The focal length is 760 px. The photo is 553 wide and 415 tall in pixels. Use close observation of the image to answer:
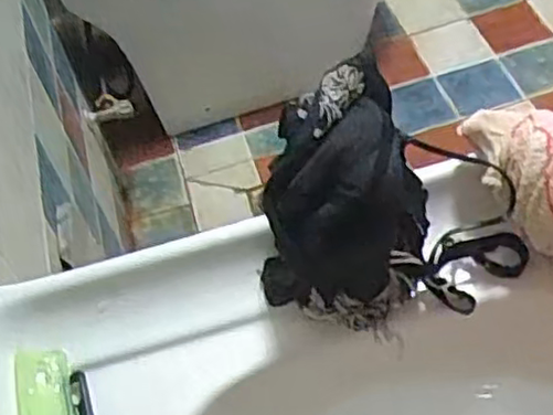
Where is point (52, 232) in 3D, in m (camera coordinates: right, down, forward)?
(-0.250, 0.028, 0.846)

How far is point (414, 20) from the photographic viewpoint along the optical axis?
1.767 metres

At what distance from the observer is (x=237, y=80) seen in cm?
163.1

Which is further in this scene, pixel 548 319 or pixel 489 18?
pixel 489 18

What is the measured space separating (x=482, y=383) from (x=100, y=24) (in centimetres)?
107.2

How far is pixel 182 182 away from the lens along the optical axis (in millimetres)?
1598

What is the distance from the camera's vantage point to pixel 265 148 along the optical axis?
63.64 inches

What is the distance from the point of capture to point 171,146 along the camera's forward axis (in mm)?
1662

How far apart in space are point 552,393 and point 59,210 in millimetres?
607

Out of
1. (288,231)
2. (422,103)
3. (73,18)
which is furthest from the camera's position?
(422,103)

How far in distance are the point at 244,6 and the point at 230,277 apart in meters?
1.060

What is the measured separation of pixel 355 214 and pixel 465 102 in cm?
145.8

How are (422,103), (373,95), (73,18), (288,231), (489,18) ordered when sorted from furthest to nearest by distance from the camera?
1. (489,18)
2. (422,103)
3. (73,18)
4. (373,95)
5. (288,231)

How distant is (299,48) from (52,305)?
1.226 meters

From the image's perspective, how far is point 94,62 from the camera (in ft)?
4.664

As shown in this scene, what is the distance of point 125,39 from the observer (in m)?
1.414

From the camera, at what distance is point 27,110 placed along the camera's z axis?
0.894 m

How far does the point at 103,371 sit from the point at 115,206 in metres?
0.897

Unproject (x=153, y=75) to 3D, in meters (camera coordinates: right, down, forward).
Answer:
(-0.245, -0.264, 1.521)

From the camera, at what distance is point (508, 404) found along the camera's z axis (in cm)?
48.3

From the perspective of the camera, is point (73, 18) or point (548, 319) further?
point (73, 18)

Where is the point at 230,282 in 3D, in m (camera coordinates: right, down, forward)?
(-0.031, 0.049, 0.501)

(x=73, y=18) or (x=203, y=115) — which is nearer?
(x=73, y=18)
